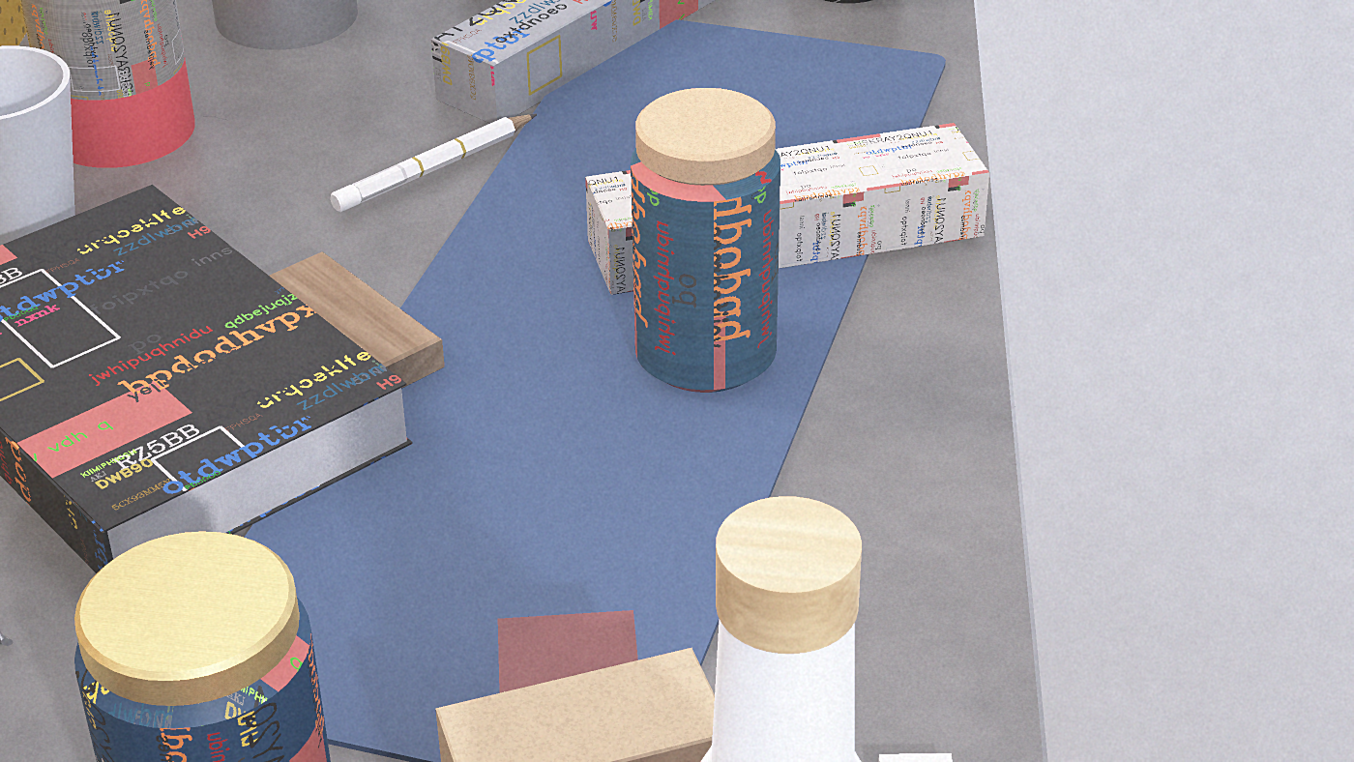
[request] Give me the depth of the jar near <198, 656>.
[reply] about 706 millimeters
[request] Compute the depth of the block near <365, 316> in camera coordinates.
[reply] about 1010 millimeters
[request] Tell me the distance from the viewpoint to the pencil near <426, 161>.
[reply] about 1135 millimeters
